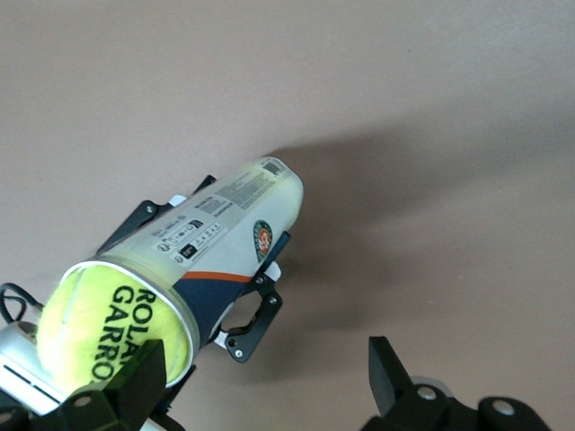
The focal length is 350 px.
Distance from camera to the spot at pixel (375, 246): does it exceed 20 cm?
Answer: yes
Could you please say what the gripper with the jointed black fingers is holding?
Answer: A tube of tennis balls
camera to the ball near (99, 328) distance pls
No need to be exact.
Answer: 13 cm
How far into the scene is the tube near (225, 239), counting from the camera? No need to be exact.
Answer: 18 cm
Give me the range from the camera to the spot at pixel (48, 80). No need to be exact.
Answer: 37 cm
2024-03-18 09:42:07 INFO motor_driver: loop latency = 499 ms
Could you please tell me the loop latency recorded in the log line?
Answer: 499 ms
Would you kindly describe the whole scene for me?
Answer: A clear tube with a printed label and a yellow tennis ball at its open end is held at an angle by black jointed fingers. Dark gripper jaws show at the bottom left and bottom right, and a cable is at the left edge. The background is a plain, pale surface with a soft shadow to the right of the tube.
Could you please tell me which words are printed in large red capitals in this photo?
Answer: The large capitals are black, not red.
